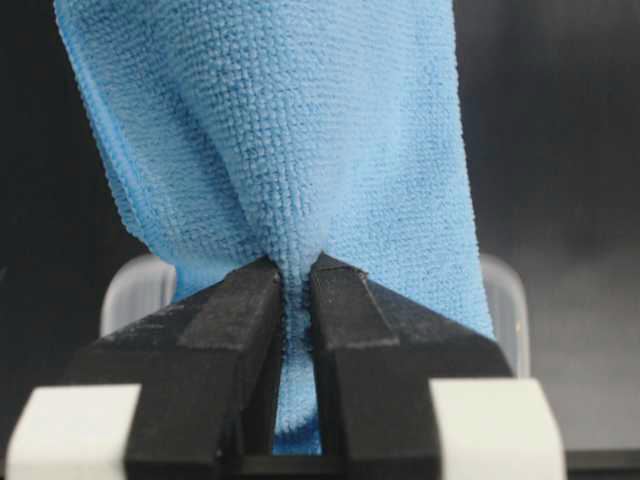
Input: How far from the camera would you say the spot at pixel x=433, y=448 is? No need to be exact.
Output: 0.07 metres
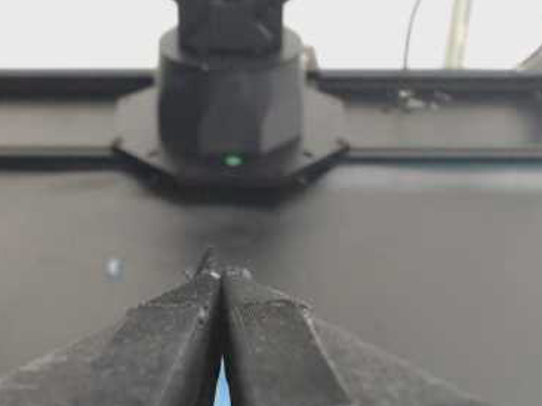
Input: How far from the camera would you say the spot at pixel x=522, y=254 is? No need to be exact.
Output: 0.75 metres
